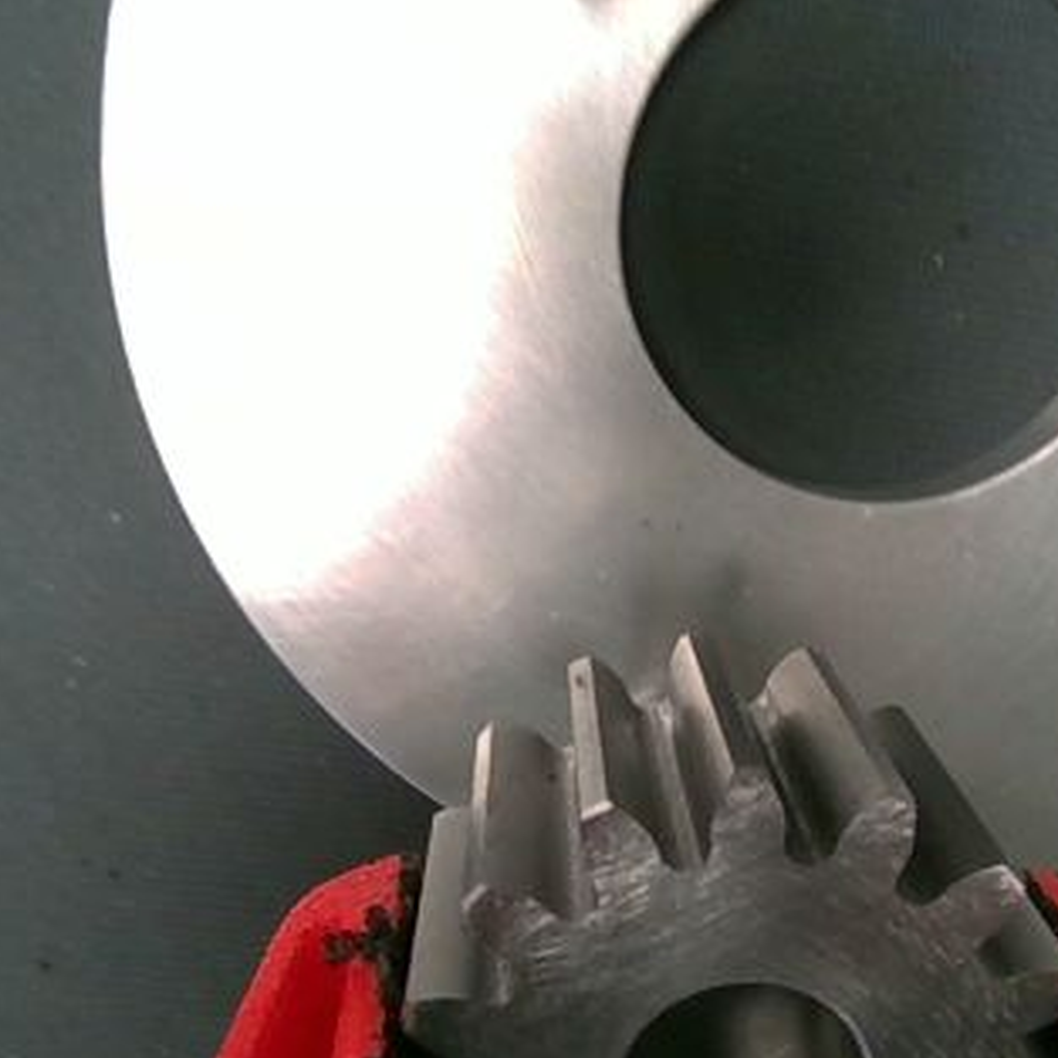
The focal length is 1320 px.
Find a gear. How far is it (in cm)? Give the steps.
Position in the image: (738, 958)
Endpoints: (414, 962), (1031, 1044)
Size in pixels = √((1031 - 414)² + (1044 - 962)²) = 622 px
True size ≈ 3.7 cm
Depth = focal length · true size / size in pixels = 1320 · 3.7 / 622 = 7.9 cm
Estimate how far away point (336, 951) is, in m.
0.08
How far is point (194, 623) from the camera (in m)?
0.13
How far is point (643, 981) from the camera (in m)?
0.08
